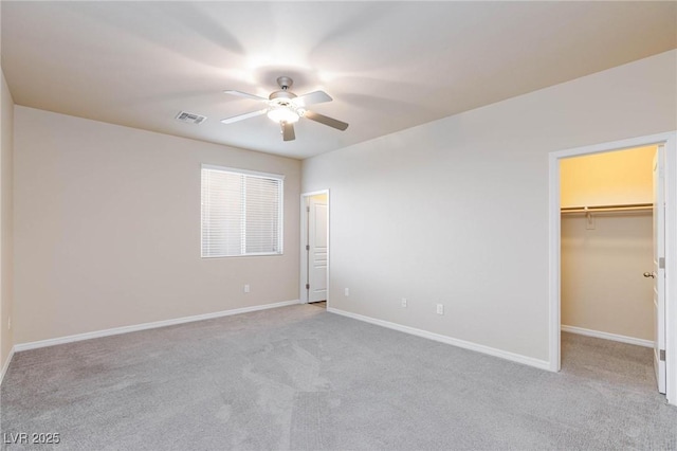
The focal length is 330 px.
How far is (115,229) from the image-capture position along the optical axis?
171 inches

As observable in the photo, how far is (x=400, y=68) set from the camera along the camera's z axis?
2.83 m

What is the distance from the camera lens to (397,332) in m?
4.39

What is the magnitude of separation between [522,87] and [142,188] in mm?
4687

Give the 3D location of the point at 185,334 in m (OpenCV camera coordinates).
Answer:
(-1.95, 1.38, 4.27)

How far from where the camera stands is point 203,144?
510 centimetres

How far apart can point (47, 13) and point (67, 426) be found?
2697 mm

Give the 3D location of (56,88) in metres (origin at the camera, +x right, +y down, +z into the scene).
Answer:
(-2.72, -1.32, 3.23)

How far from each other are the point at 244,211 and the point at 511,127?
408 cm

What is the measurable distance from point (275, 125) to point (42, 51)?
2.23 m

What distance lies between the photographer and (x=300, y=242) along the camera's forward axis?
6.29 metres

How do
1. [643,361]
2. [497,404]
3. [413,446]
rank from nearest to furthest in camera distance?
1. [413,446]
2. [497,404]
3. [643,361]

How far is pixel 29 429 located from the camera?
2188 millimetres

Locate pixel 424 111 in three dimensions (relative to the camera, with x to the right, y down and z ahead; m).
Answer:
(0.99, -1.30, 3.84)

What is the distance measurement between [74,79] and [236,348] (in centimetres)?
306

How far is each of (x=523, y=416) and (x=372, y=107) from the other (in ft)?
10.2

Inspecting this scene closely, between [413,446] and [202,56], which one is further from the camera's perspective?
[202,56]

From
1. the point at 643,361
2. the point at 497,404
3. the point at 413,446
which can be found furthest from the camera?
the point at 643,361

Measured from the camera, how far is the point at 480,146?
3734 millimetres

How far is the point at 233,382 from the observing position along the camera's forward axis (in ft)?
9.44

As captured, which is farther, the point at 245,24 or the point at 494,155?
the point at 494,155

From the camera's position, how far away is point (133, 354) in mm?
3561

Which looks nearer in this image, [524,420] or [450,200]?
[524,420]
